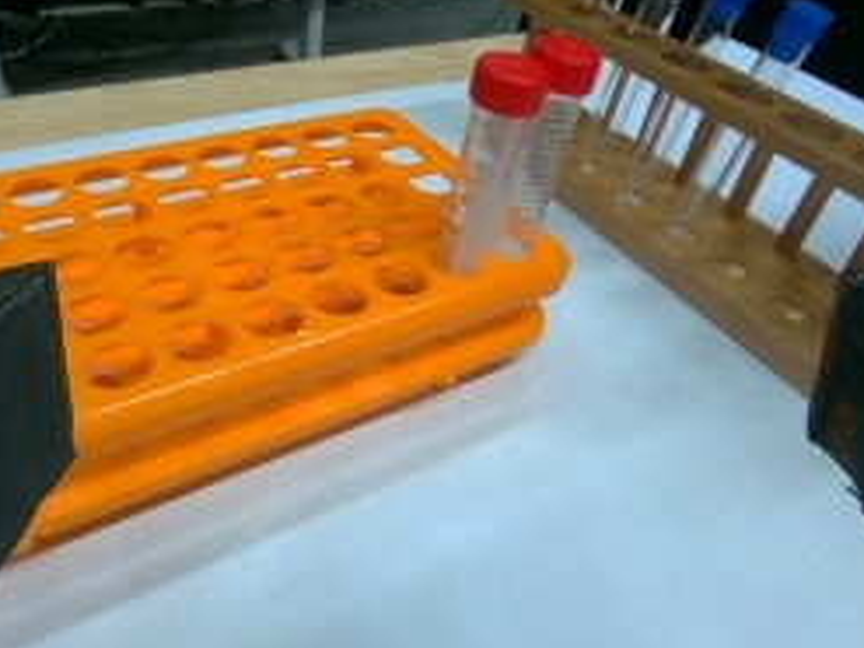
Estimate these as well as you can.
Q1. For a grab at the centre of this view, which way should the robot correct to get the orange rack at (267, 313), right or left?
A1. left

Q2. Compared with the right side of the image, does the left side show less or more of the orange rack at (267, 313)?
A2. more

Q3. Reading the photo right to left like a line of Arabic text, do you come to the wooden rack at (746, 271) before or after the photo's centre?
A3. before

